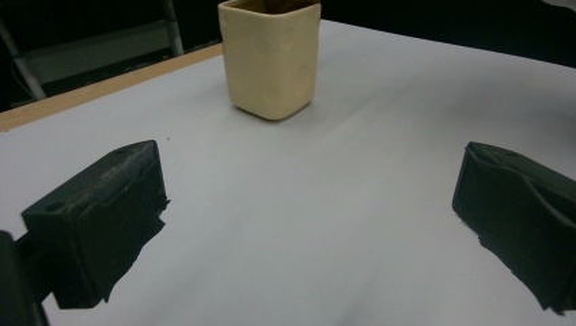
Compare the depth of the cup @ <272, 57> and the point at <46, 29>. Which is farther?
point at <46, 29>
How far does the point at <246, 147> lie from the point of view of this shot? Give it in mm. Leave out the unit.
292
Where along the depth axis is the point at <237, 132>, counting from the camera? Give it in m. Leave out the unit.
0.312
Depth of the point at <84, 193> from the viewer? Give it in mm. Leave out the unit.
60
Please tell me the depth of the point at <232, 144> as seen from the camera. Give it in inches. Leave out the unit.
11.6
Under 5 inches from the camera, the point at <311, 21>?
No
